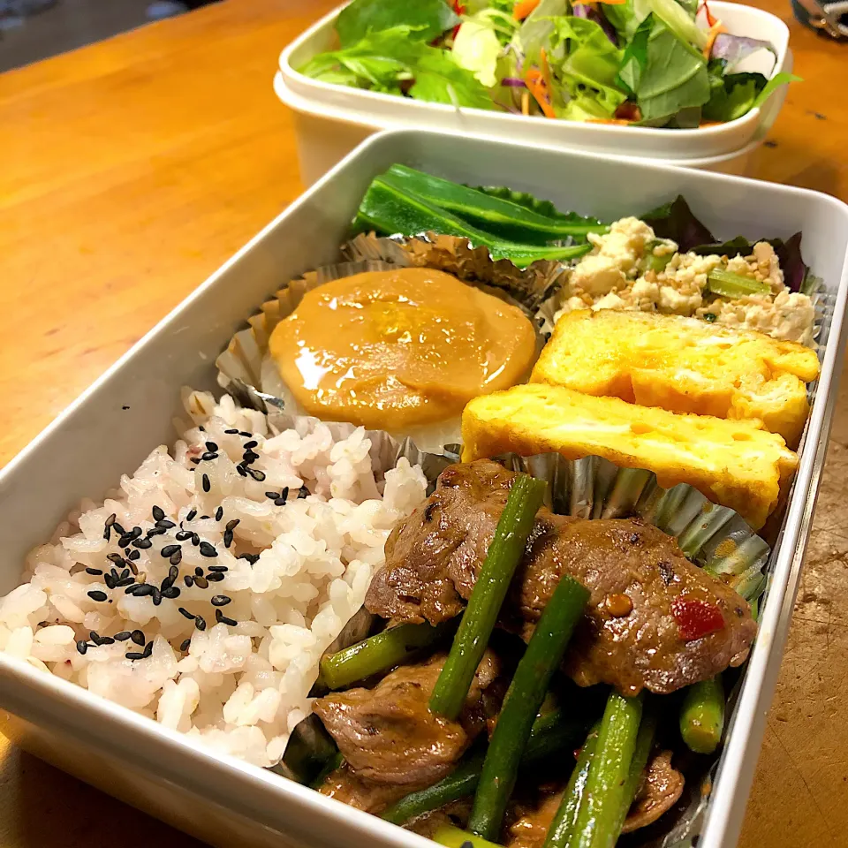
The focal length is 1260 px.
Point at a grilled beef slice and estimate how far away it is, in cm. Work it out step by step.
Pixel: (596, 556)
Edge pixels: (392, 532), (750, 643)
Size in pixels = √((750 − 392)² + (643 − 532)²) = 375 px
Actual size ≈ 6.0 cm
Distance = focal length × actual size / size in pixels = 1260 × 6.0 / 375 = 20.2 cm
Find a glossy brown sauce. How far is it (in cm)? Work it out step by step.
Pixel: (398, 347)
Edge pixels: (271, 355), (533, 339)
Size in pixels = √((533 − 271)² + (355 − 339)²) = 262 px
Actual size ≈ 5.8 cm
Distance = focal length × actual size / size in pixels = 1260 × 5.8 / 262 = 27.9 cm
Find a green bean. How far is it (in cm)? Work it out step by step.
Pixel: (524, 704)
Edge pixels: (476, 831), (571, 579)
Size in pixels = √((571 − 476)² + (831 − 579)²) = 269 px
Actual size ≈ 4.0 cm
Distance = focal length × actual size / size in pixels = 1260 × 4.0 / 269 = 18.7 cm
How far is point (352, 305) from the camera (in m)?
0.29
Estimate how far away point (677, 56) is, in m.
0.36
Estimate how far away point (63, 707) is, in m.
0.19
